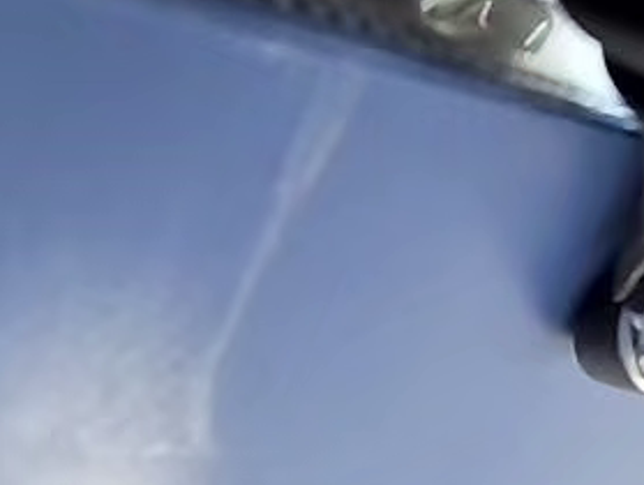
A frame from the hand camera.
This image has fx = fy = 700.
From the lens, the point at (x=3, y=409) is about 6.8 centimeters away.
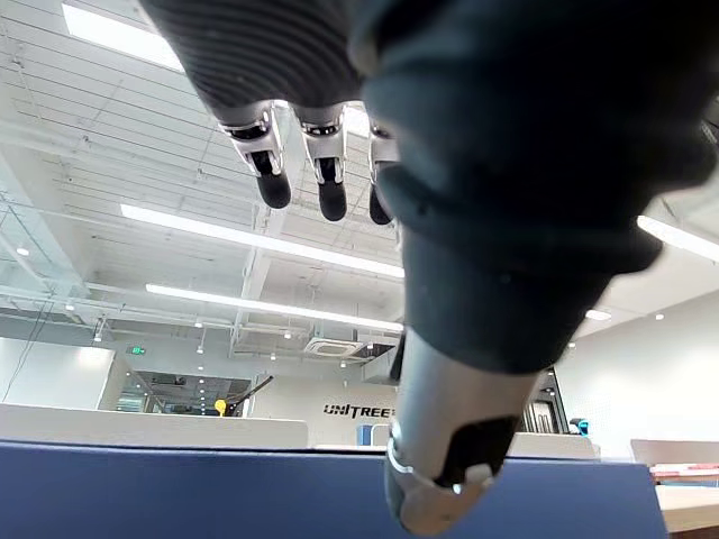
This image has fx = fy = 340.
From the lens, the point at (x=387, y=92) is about 5.3 centimeters away.
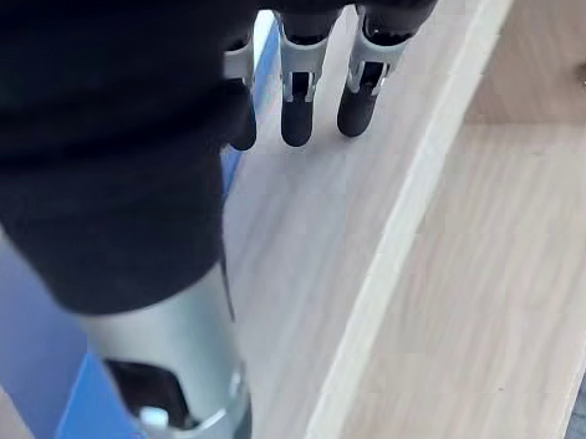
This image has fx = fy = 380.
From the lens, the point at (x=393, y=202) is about 14.7 centimeters away.
